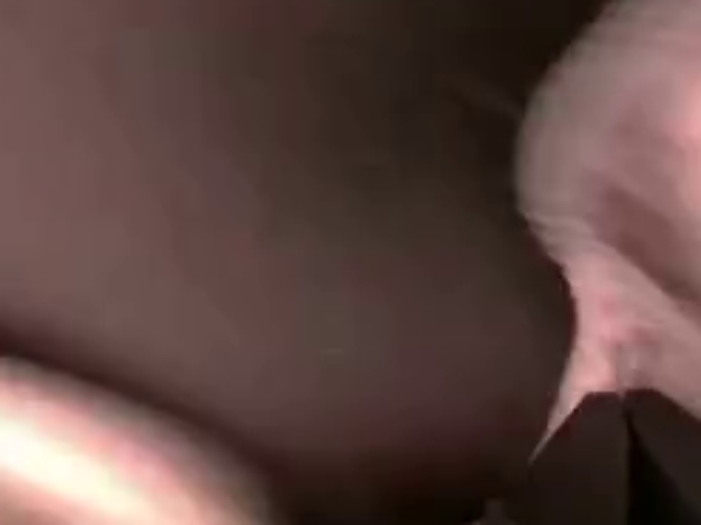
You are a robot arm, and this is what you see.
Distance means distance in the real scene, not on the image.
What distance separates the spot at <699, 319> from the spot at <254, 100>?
Around 0.062 m
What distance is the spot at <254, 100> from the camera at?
Around 0.119 m
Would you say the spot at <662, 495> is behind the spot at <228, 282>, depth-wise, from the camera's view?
Nope
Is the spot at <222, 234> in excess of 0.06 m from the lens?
Yep
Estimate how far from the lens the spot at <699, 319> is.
Around 0.107 m
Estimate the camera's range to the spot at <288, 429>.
Around 0.140 m
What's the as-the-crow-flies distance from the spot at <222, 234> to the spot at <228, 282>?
Around 0.007 m
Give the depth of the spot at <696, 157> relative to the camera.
Around 0.101 m
